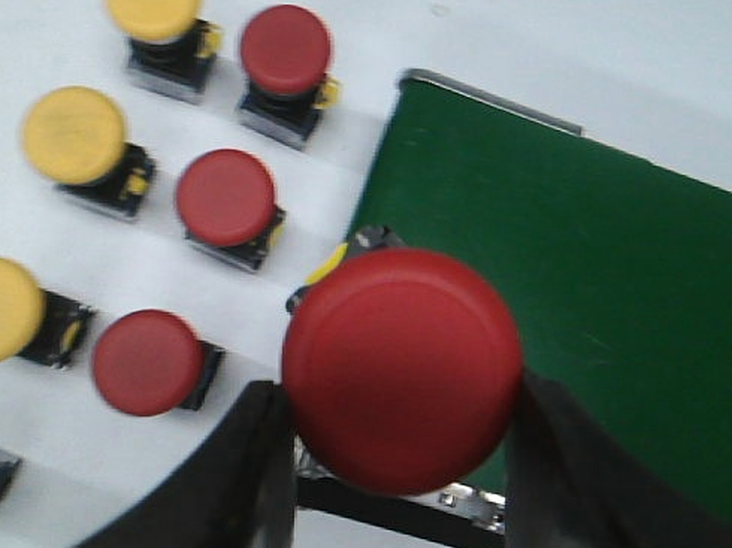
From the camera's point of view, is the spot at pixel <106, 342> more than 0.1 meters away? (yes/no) yes
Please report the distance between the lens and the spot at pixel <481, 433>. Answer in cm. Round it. 12 centimeters
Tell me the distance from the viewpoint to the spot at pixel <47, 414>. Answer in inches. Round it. 13 inches
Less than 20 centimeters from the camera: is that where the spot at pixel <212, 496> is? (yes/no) yes
